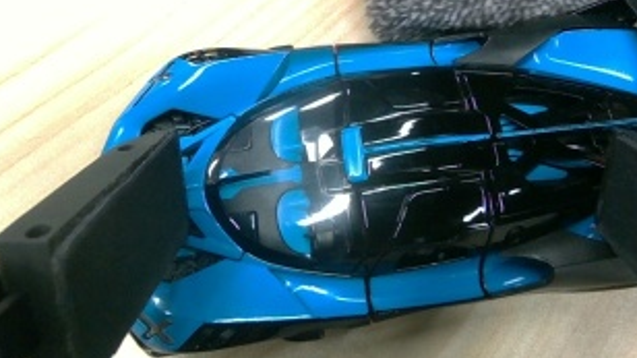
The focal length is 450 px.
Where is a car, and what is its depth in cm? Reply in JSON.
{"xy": [393, 162], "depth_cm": 9.2}
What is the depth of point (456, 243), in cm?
9.2
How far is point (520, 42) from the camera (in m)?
0.111
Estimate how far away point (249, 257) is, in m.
0.095
